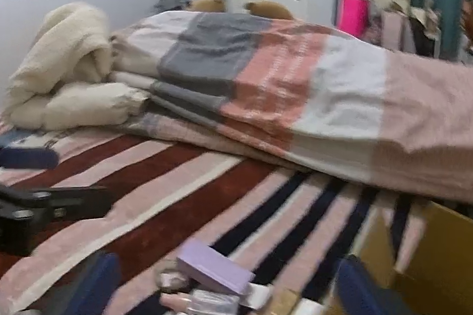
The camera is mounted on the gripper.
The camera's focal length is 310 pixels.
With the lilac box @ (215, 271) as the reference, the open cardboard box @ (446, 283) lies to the right in the picture.
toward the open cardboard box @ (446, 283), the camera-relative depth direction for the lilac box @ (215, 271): closer
